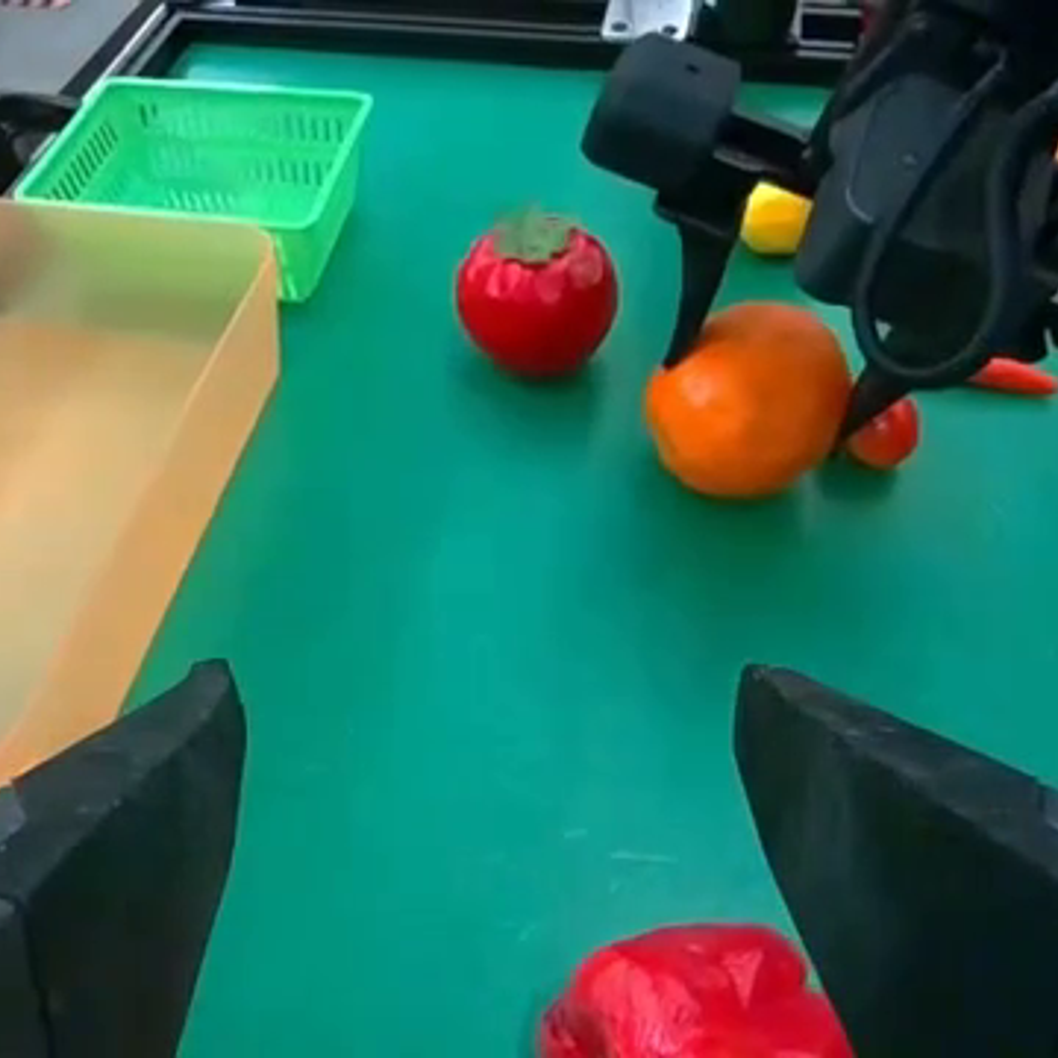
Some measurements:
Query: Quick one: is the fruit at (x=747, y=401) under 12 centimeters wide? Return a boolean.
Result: True
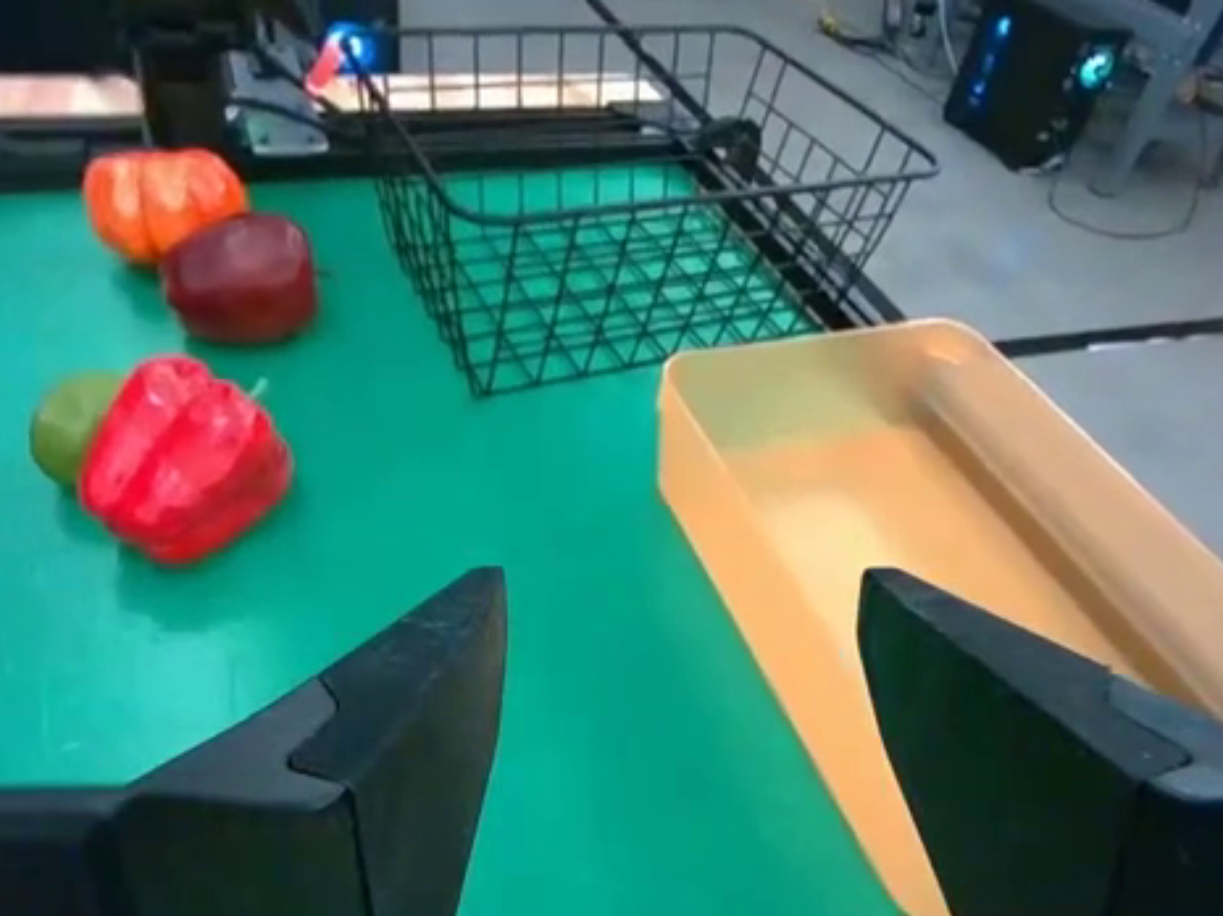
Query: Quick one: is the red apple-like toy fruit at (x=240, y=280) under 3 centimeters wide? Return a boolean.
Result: False
